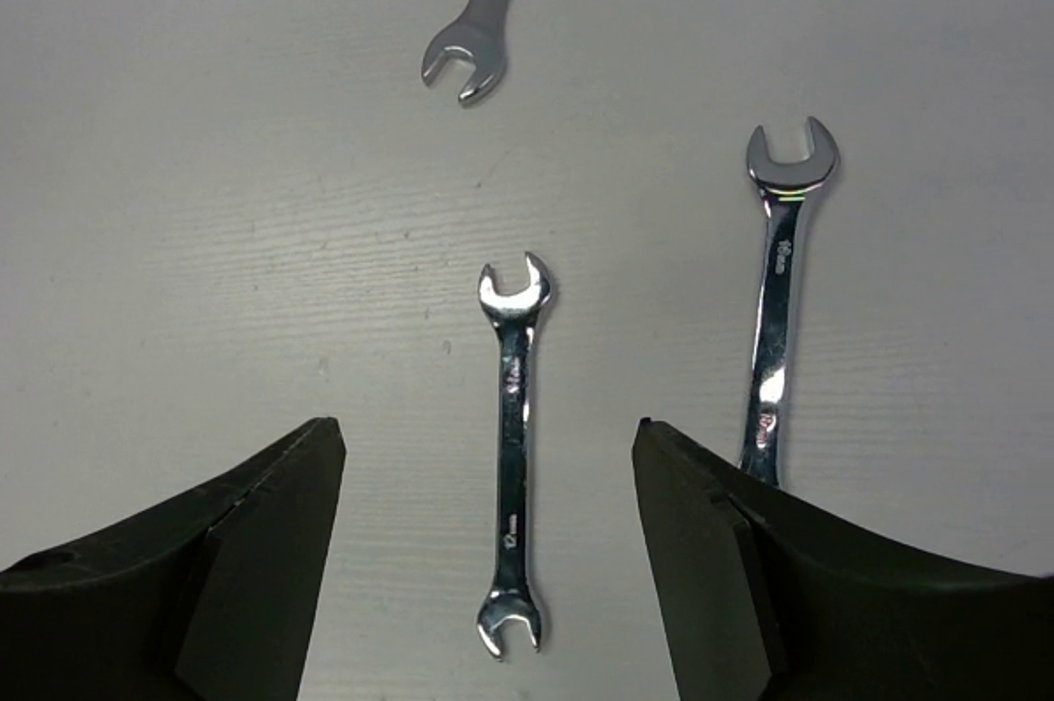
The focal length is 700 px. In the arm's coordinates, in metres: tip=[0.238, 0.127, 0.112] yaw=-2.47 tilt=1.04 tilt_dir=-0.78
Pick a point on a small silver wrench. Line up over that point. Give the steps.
Small silver wrench: at (513, 457)
Where the gripper would land: (550, 446)
Error right in the image ≈ -0.013 m
Error up in the image ≈ -0.004 m
Image right, in the arm's axes = (cos(yaw), sin(yaw)) = (cos(-2.47), sin(-2.47)) = (-0.783, -0.622)
Image up, in the arm's axes = (-sin(yaw), cos(yaw)) = (0.622, -0.783)
Move = error right * image right + error up * image up = -0.013 * (-0.783, -0.622) + (-0.004) * (0.622, -0.783) = (0.008, 0.011) m
Goal = tip + move = (0.238, 0.127) + (0.008, 0.011) = (0.246, 0.138) m
Length of the move = sqrt(0.008^2 + 0.011^2) = 0.014 m
Lined up before moving (within 0.02 m)? 0.014 < 0.02, so yes
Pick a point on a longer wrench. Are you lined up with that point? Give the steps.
Longer wrench: at (778, 333)
Where the gripper would land: (550, 446)
Error right in the image ≈ 0.082 m
Error up in the image ≈ 0.038 m
Image right, in the arm's axes = (cos(yaw), sin(yaw)) = (cos(-2.47), sin(-2.47)) = (-0.783, -0.622)
Image up, in the arm's axes = (-sin(yaw), cos(yaw)) = (0.622, -0.783)
Move = error right * image right + error up * image up = 0.082 * (-0.783, -0.622) + 0.038 * (0.622, -0.783) = (-0.041, -0.081) m
Goal = tip + move = (0.238, 0.127) + (-0.041, -0.081) = (0.197, 0.046) m
Length of the move = sqrt((-0.041)^2 + (-0.081)^2) = 0.091 m
Lined up (within 0.02 m)? 0.091 >= 0.02, so no
